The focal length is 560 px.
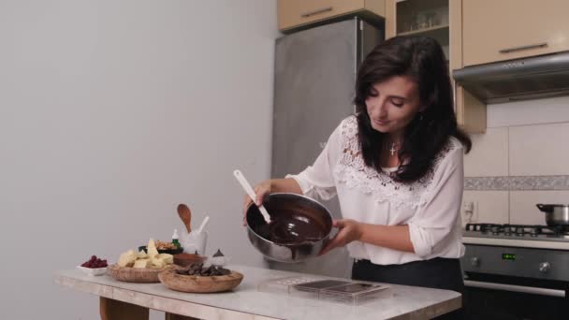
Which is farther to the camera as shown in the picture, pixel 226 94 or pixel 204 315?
pixel 226 94

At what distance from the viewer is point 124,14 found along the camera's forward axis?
2.33m

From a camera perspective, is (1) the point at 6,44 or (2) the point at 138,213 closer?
(1) the point at 6,44

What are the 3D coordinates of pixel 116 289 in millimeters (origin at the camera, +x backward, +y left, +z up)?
(-1223, 370, -285)

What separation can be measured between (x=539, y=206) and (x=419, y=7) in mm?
1175

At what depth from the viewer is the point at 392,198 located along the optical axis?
1.36 metres

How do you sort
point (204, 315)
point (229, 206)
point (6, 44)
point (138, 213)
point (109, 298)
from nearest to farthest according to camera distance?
point (204, 315), point (109, 298), point (6, 44), point (138, 213), point (229, 206)

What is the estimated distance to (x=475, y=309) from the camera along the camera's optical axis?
1322mm

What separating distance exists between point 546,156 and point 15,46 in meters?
2.28

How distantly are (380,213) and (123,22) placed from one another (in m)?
1.50

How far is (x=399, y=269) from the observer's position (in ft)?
4.46

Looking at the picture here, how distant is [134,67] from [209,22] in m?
0.52

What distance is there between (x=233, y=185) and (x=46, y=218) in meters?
0.98

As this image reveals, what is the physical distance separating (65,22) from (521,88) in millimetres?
1967

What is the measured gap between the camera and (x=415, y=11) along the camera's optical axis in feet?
9.48

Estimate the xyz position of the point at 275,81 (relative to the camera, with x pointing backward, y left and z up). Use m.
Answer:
(-3.07, 0.05, 0.43)

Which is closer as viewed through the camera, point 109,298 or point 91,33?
point 109,298

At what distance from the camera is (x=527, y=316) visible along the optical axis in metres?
2.09

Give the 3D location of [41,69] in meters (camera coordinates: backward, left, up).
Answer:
(-2.05, 0.90, 0.33)

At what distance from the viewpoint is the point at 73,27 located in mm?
2148

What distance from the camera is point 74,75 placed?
2.15 meters

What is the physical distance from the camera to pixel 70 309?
2119 mm

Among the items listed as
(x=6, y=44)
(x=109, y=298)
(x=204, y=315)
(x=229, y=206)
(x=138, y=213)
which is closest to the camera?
(x=204, y=315)
